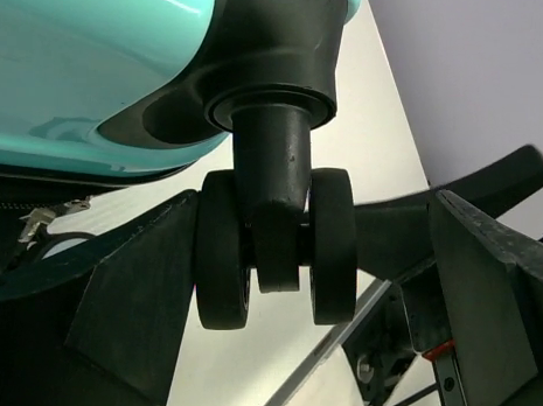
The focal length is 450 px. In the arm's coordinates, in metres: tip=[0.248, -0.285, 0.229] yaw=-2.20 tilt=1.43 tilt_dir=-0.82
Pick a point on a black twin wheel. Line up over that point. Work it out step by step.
Black twin wheel: at (334, 249)
Going straight down, the gripper lands at: (316, 197)
Gap right in the image ≈ 0.004 m
Gap up in the image ≈ -0.017 m
Image right, in the arm's axes = (cos(yaw), sin(yaw)) = (cos(-2.20), sin(-2.20)) = (-0.589, -0.808)
Image up, in the arm's axes = (-sin(yaw), cos(yaw)) = (0.808, -0.589)
Move = gap right * image right + gap up * image up = 0.004 * (-0.589, -0.808) + (-0.017) * (0.808, -0.589) = (-0.016, 0.007) m
New position = tip + move = (0.248, -0.285) + (-0.016, 0.007) = (0.232, -0.278) m
Distance to move = sqrt((-0.016)^2 + 0.007^2) = 0.017 m
Lined up already (within 0.02 m)? 0.017 < 0.02, so yes
